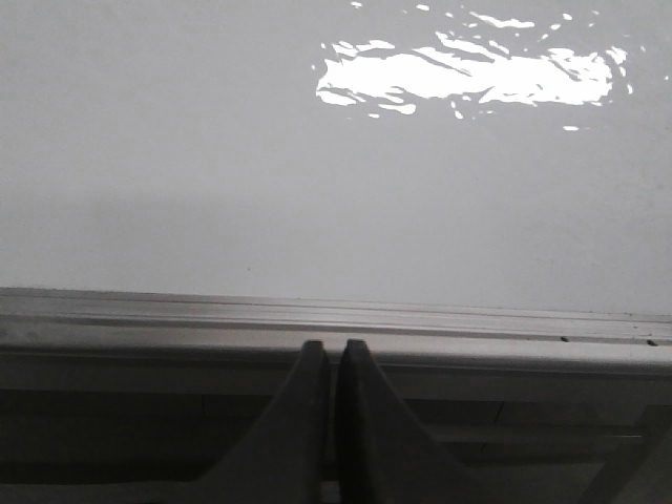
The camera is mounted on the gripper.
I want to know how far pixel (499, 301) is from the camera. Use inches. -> Estimated at 7.4 inches.
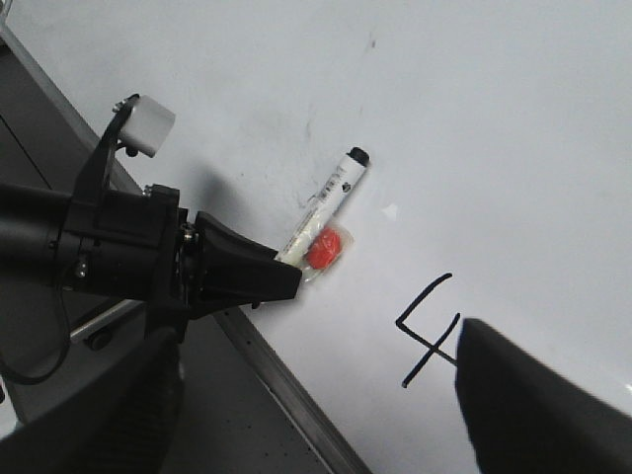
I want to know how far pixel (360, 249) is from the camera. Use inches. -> Estimated at 12.5 inches.
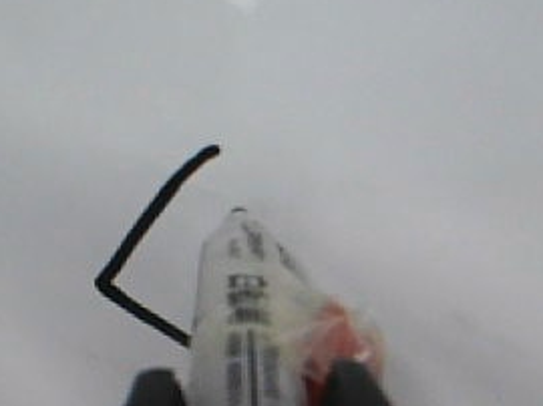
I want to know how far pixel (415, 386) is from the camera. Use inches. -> Estimated at 7.7 inches.
